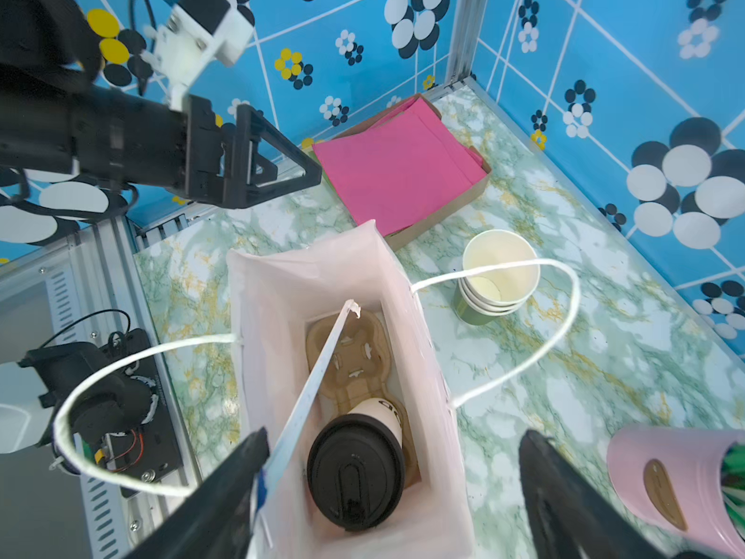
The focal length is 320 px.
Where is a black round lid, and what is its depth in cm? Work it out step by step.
Pixel: (355, 463)
Endpoints: (307, 472), (404, 472)
Size in the image = 404 - 307 = 97 px
Physical size: about 8.4 cm
Depth = focal length * physical size / size in the image = 320 * 8.4 / 97 = 27.7 cm
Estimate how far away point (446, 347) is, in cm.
46.8
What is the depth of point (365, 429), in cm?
28.3
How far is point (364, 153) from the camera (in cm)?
53.3
